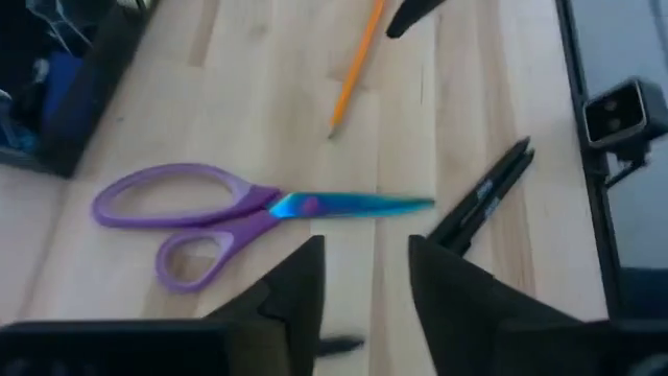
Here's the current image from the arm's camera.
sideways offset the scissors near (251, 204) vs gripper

Left 6.7cm

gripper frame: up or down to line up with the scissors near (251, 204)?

Down

